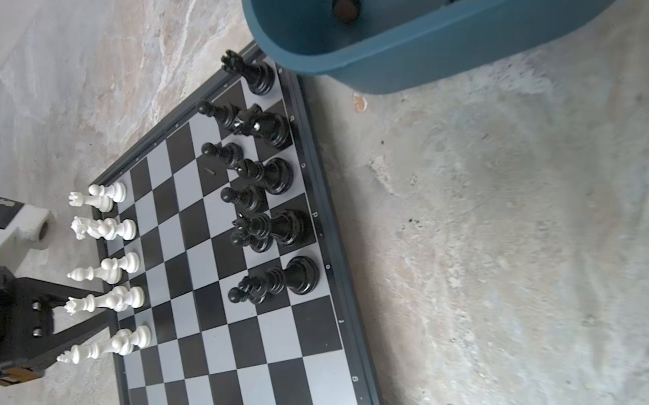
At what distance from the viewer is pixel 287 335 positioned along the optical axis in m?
0.19

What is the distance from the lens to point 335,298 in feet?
0.57

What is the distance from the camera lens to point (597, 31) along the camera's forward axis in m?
0.14

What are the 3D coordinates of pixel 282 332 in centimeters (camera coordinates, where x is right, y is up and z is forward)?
(-2.4, -7.2, 19.2)

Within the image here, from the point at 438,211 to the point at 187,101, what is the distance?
189mm

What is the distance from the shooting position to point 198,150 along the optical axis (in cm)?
24.6

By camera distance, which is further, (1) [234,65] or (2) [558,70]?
(1) [234,65]

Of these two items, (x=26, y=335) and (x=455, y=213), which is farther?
(x=26, y=335)

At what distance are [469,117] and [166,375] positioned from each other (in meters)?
0.26

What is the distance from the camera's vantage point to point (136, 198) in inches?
11.29

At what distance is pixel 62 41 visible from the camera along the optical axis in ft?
1.42

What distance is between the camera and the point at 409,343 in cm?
17.1

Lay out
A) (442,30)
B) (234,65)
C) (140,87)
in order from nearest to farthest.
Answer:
(442,30)
(234,65)
(140,87)

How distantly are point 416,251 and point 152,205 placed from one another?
0.691ft

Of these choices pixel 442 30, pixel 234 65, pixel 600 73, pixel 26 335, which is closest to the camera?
pixel 442 30

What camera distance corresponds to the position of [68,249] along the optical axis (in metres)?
0.40

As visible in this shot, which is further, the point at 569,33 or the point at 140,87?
the point at 140,87

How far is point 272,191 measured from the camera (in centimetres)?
19.7

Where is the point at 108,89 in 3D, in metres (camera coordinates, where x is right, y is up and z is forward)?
(-0.220, 0.107, 0.366)

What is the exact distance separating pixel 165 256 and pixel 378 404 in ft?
0.61

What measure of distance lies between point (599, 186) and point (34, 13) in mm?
704

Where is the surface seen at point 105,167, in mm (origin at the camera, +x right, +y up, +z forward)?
(-225, 32, 362)

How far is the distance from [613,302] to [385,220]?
4.10 inches
